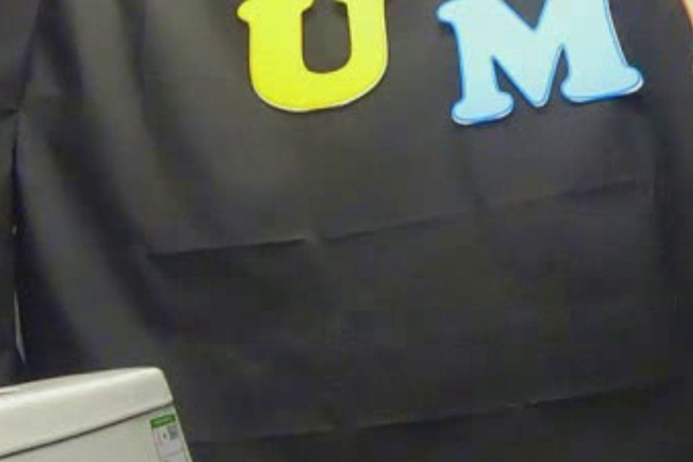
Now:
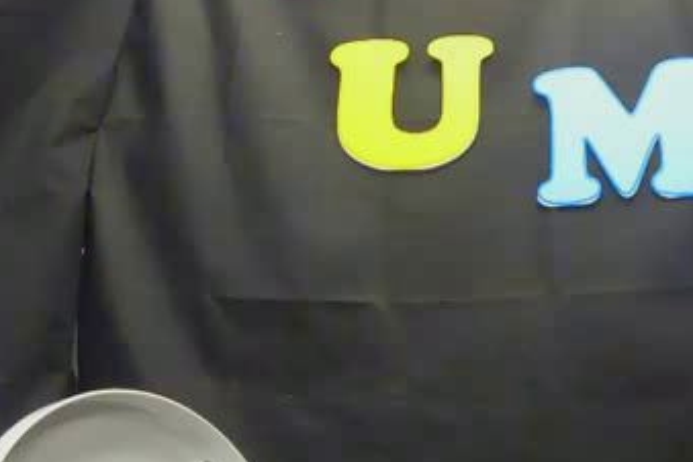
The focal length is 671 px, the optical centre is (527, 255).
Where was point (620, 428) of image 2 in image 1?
[565, 334]
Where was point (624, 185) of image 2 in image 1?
[535, 95]
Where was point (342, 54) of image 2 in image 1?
[248, 8]
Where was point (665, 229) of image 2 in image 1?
[580, 133]
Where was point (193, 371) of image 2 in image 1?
[134, 330]
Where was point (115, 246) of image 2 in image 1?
[47, 217]
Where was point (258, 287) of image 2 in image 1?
[190, 238]
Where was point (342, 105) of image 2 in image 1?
[253, 55]
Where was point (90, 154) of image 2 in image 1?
[12, 133]
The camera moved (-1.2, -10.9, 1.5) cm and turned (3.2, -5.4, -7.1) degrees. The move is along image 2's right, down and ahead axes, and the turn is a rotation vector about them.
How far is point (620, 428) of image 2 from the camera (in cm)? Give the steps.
Same point in image 1: (565, 334)
Lens distortion: too large to triangulate
Depth ~ 113.8 cm
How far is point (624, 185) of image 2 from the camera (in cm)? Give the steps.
Same point in image 1: (535, 95)
Lens distortion: too large to triangulate
Depth ~ 124.8 cm
